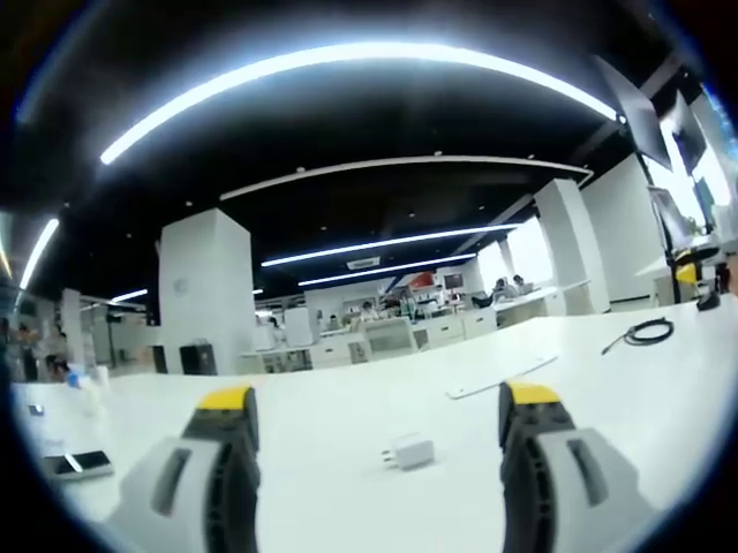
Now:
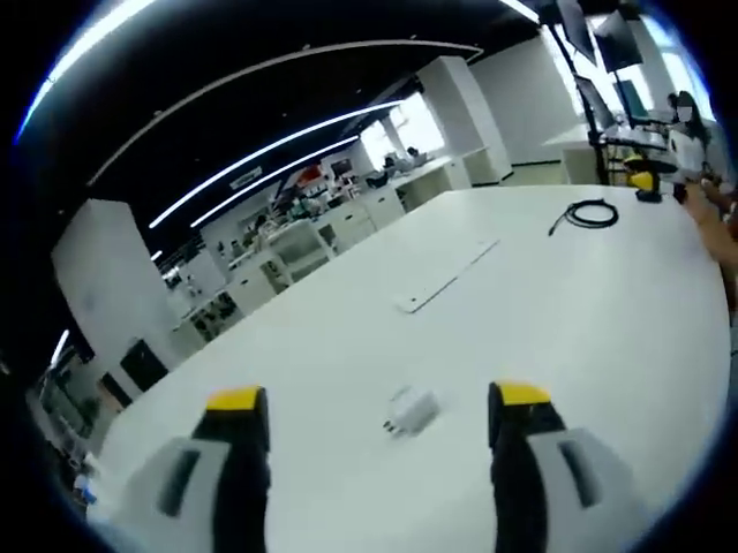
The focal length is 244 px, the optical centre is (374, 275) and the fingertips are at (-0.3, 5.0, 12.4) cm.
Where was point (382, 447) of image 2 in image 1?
[373, 472]
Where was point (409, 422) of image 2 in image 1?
[405, 459]
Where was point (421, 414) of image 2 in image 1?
[419, 456]
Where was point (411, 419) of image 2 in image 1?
[407, 457]
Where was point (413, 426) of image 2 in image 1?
[407, 465]
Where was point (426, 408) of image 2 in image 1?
[426, 451]
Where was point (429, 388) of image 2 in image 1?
[434, 440]
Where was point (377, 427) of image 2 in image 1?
[376, 456]
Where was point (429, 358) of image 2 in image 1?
[450, 428]
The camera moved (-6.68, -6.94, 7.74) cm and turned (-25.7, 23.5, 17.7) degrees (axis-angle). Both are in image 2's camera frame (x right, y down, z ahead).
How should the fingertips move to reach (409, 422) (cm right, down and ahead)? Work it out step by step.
Match in image 1: (405, 459)
Lens distortion: too large to triangulate
Depth ≈ 23.5 cm
Right of the camera ≈ 3.9 cm
Down from the camera ≈ 16.4 cm
From the fingertips = (right, down, depth) − fingertips = (3.9, 16.4, 23.5) − (-0.3, 5.0, 12.4) = (4.2, 11.4, 11.1) cm
Between the fingers? no
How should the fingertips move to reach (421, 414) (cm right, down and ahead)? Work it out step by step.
Match in image 1: (419, 456)
Lens distortion: too large to triangulate
Depth ≈ 24.0 cm
Right of the camera ≈ 5.3 cm
Down from the camera ≈ 15.7 cm
From the fingertips = (right, down, depth) − fingertips = (5.3, 15.7, 24.0) − (-0.3, 5.0, 12.4) = (5.6, 10.7, 11.6) cm
Between the fingers? no
